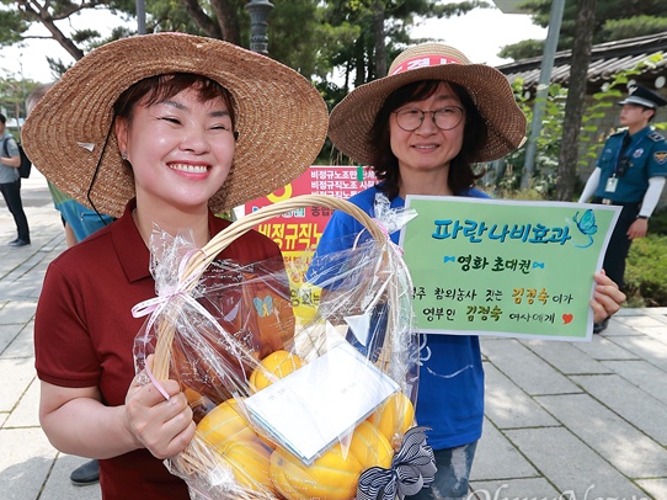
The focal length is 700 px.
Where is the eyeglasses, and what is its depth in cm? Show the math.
Position in the image: (437, 117)
Endpoints: (396, 118), (462, 116)
Apparent size = sqrt((462 - 396)^2 + (118 - 116)^2) = 66 px
Physical size: about 12.8 cm
Depth = focal length * physical size / apparent size = 700 * 12.8 / 66 = 135.8 cm
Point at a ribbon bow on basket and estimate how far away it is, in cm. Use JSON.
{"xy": [396, 479], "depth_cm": 93.0}
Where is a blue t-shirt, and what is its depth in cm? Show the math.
Position in the image: (436, 351)
Endpoints: (350, 198), (475, 440)
Apparent size = sqrt((475 - 350)^2 + (440 - 198)^2) = 272 px
Physical size: about 52.3 cm
Depth = focal length * physical size / apparent size = 700 * 52.3 / 272 = 134.6 cm
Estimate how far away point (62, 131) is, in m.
1.233
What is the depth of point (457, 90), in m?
1.413
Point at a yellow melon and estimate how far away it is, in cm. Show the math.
Position in the image: (315, 477)
Endpoints: (271, 475), (357, 479)
Apparent size = sqrt((357 - 271)^2 + (479 - 475)^2) = 86 px
Physical size: about 11.2 cm
Depth = focal length * physical size / apparent size = 700 * 11.2 / 86 = 91.2 cm
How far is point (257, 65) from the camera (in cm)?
118.8
